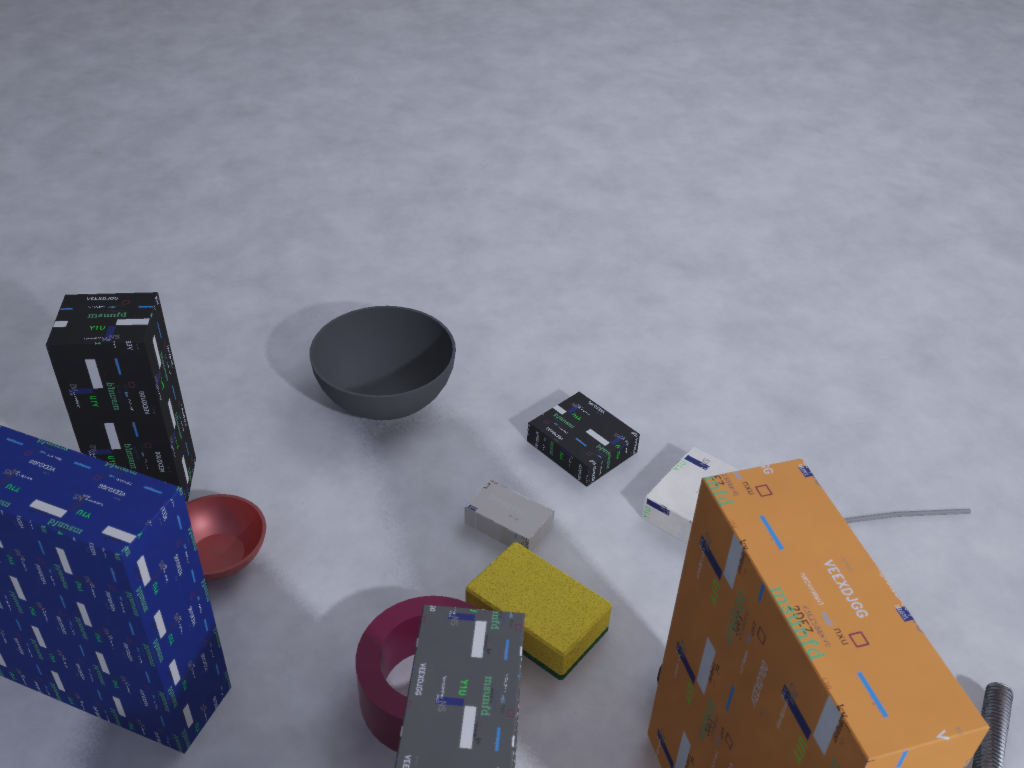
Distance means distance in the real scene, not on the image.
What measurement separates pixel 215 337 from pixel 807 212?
0.758 meters

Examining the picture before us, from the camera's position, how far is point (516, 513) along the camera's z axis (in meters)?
0.928

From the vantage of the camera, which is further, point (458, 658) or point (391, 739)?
point (391, 739)

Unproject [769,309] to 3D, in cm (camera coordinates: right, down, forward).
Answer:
(29.3, -8.5, 120.6)

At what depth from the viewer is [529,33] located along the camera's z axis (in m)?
1.776

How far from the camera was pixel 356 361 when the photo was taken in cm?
108.9

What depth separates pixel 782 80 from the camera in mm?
1668

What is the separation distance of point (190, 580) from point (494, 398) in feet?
1.418

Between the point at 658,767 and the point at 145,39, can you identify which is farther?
the point at 145,39

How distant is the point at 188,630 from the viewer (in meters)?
0.725

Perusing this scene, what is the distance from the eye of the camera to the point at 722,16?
1859 millimetres

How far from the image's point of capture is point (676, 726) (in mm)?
727

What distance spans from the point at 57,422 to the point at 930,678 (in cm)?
83.2

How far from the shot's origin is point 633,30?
5.904ft

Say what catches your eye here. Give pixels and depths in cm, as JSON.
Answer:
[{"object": "sponge", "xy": [546, 605], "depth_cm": 83.8}]

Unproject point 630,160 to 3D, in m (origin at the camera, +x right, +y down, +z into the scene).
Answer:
(0.163, -0.308, 1.458)

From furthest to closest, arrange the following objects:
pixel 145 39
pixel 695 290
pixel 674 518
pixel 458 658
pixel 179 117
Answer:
pixel 145 39 > pixel 179 117 > pixel 695 290 > pixel 674 518 > pixel 458 658

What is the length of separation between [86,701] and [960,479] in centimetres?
78.8
